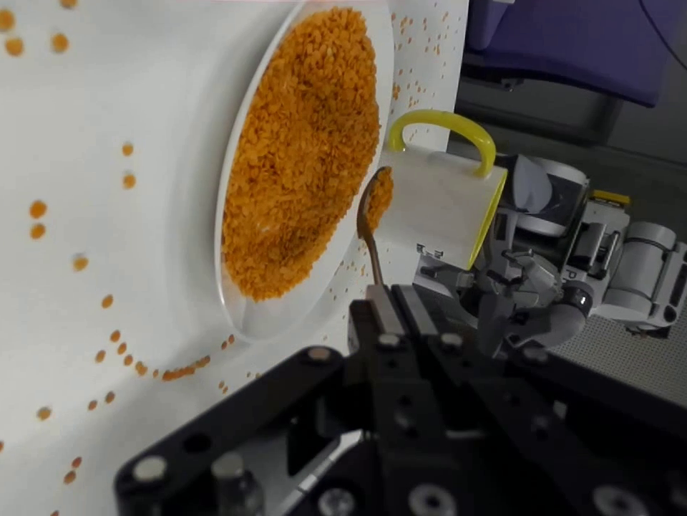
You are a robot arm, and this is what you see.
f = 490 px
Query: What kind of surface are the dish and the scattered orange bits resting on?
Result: They are on a white tabletop.
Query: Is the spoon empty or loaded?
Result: Loaded with orange bits
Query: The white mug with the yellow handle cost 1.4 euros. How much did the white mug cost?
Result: 1.4 euros
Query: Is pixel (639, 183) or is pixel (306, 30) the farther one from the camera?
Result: pixel (639, 183)
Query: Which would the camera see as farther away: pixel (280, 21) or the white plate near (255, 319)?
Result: the white plate near (255, 319)
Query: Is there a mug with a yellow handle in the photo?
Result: Yes, there is a mug with a yellow handle.
